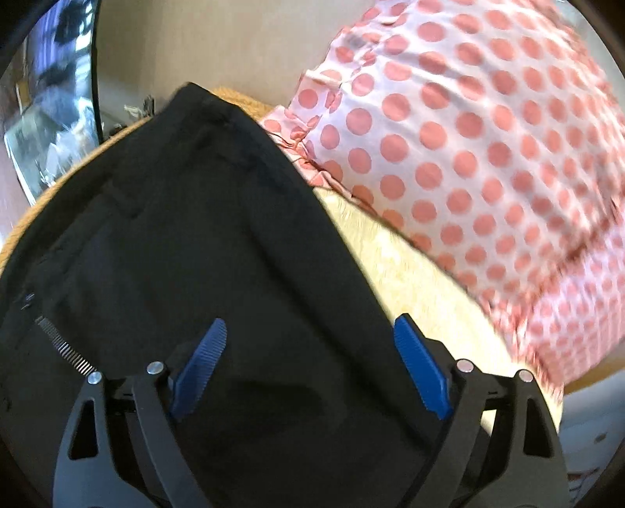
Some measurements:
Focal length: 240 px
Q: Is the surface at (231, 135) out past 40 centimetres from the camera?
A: nope
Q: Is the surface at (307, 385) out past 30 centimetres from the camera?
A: nope
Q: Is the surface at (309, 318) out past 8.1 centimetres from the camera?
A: yep
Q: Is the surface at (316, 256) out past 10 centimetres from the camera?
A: yep
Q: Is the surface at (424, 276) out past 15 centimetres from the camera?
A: yep
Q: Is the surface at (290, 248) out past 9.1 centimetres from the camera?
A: yep
